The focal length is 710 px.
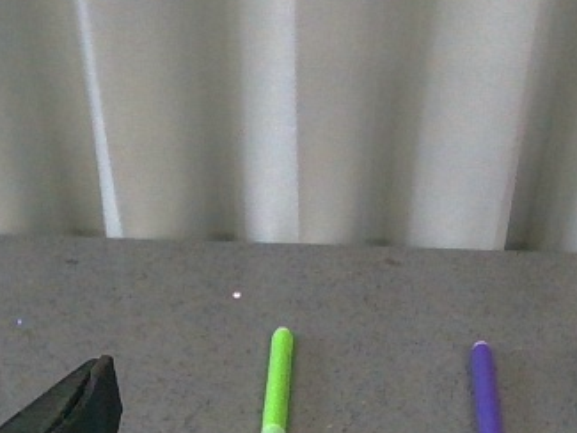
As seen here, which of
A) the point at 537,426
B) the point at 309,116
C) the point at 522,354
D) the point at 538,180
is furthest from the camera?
the point at 538,180

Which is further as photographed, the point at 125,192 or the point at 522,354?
the point at 125,192

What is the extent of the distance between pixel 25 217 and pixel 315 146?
28.9 centimetres

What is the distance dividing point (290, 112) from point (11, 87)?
9.46 inches

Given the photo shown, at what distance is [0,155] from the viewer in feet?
2.105

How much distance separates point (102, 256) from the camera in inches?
25.18

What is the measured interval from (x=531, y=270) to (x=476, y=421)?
20.9cm

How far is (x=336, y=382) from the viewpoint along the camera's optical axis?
0.498 meters

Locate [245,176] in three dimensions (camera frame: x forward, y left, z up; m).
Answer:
(0.654, 0.038, 0.036)

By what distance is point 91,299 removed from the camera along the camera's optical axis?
583mm

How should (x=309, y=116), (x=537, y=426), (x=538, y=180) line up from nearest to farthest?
(x=537, y=426) < (x=309, y=116) < (x=538, y=180)

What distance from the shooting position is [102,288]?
59.6cm

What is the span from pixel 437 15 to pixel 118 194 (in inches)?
12.34

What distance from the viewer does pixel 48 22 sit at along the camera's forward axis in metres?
0.596

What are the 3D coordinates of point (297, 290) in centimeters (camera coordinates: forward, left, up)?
(59.6, -0.8, -6.2)

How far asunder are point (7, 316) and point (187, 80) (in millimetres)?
239

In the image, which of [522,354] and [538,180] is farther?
[538,180]

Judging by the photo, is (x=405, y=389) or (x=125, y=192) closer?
(x=405, y=389)

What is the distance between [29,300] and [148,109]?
0.605 feet

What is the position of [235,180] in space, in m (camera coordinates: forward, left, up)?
(0.665, 0.049, 0.033)

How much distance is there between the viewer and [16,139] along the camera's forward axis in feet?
2.110

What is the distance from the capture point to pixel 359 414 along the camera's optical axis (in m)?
0.471

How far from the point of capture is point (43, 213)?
69.5 centimetres
